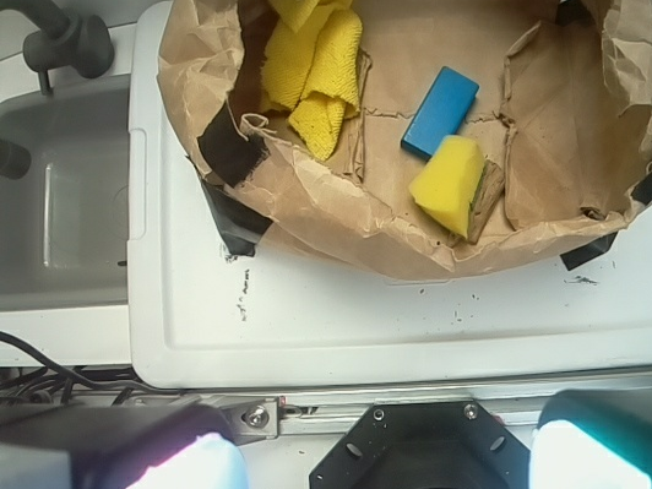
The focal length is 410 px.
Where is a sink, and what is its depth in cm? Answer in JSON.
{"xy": [61, 207], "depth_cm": 32.7}
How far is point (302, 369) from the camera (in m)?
0.278
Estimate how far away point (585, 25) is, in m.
0.263
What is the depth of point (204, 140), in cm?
16.9
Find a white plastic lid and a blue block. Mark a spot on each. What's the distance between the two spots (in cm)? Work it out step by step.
White plastic lid: pixel (428, 316), depth ≈ 27.9 cm
Blue block: pixel (439, 110), depth ≈ 27.1 cm
Gap in the image plane ≈ 14.0 cm
Depth gap = 27.9 - 27.1 = 0.8 cm
Distance = √(gap in the image plane² + depth gap²) = √(14.0² + 0.8²) = 14.0 cm
